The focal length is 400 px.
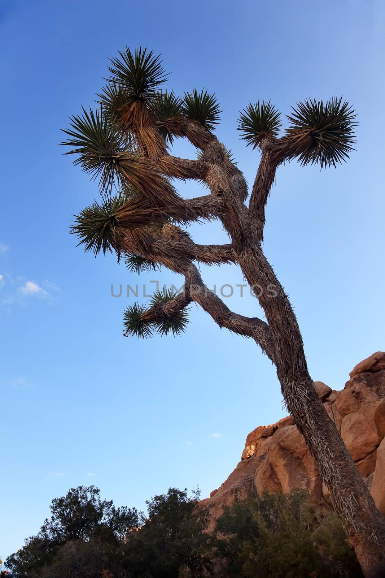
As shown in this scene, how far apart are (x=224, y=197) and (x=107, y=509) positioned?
290 inches

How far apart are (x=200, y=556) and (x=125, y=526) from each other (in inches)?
85.3

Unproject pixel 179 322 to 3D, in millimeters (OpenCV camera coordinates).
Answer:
(-311, 821, 9953)

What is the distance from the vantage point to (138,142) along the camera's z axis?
713 cm

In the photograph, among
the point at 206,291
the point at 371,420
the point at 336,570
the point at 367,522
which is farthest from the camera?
the point at 371,420

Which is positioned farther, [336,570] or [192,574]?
[192,574]

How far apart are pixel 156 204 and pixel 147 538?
613cm

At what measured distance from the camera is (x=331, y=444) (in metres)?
5.12

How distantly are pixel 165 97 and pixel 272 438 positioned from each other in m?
11.0

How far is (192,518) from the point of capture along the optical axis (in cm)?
832

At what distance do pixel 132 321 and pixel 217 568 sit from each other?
215 inches

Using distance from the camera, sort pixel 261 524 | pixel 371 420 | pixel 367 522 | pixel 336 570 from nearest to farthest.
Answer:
1. pixel 367 522
2. pixel 336 570
3. pixel 261 524
4. pixel 371 420

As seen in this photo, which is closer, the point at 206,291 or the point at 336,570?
the point at 336,570

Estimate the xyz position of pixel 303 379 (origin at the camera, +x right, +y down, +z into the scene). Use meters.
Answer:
(1.55, 1.26, 5.65)

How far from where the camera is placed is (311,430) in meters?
5.30

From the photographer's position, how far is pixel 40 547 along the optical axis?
8.73 m

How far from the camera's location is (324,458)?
508cm

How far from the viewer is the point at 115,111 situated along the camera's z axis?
7.14 m

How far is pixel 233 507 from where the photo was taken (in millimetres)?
9250

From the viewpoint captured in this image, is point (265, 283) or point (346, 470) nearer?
point (346, 470)

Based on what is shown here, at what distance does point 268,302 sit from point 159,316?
3820 millimetres

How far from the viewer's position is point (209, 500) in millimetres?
14992

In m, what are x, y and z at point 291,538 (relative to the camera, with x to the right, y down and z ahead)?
(1.39, 3.50, 5.68)
